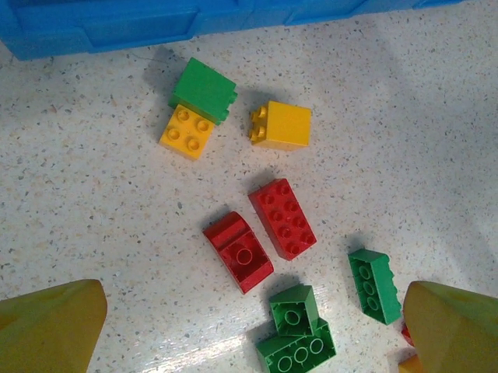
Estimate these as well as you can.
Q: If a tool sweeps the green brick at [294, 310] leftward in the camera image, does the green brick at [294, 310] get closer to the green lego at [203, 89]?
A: yes
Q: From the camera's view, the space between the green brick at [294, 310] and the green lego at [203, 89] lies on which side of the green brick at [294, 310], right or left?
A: left
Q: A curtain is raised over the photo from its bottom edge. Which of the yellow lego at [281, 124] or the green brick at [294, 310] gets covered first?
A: the green brick
